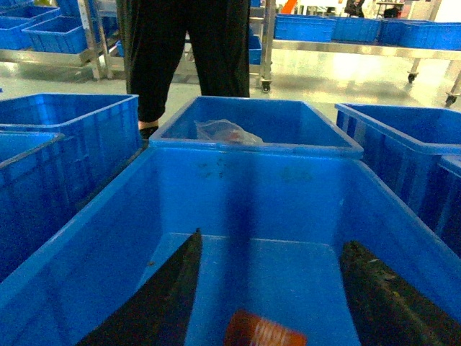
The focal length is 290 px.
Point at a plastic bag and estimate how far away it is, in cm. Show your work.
Location: (223, 131)
Opposite edges: (196, 129), (251, 133)
Size in pixels = sqrt((251 - 196)^2 + (133 - 129)^2) = 55 px
Real size ≈ 13.1 cm
Distance from the camera = focal length * real size / size in pixels = 290 * 13.1 / 55 = 69.1 cm
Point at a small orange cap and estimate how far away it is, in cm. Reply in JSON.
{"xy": [263, 333], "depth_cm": 28.4}
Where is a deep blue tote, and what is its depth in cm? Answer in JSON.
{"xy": [238, 184], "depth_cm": 45.4}
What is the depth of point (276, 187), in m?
0.453
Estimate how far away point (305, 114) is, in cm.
81.4
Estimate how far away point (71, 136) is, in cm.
54.0
